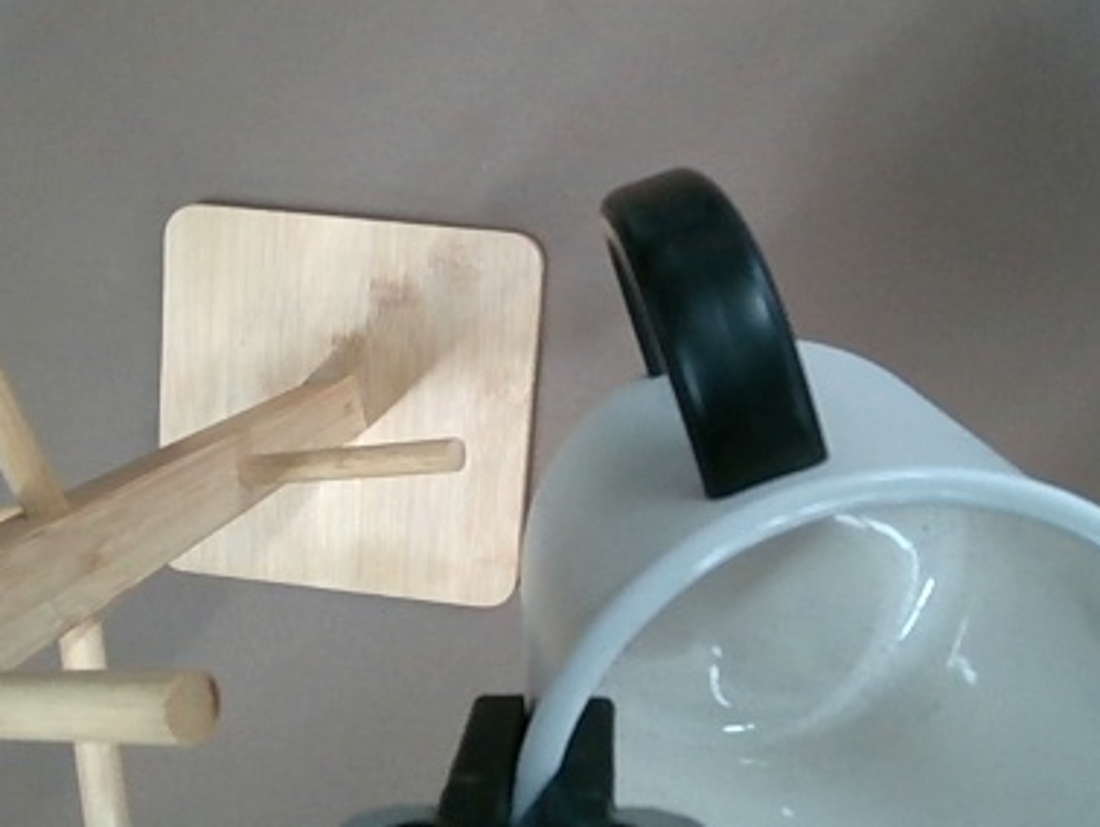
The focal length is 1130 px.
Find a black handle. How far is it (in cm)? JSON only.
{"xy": [705, 310], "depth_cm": 13.9}
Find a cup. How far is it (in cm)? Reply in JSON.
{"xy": [880, 650], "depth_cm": 22.2}
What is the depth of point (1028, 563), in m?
0.194
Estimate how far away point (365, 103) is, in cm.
47.0
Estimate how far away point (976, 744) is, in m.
0.199
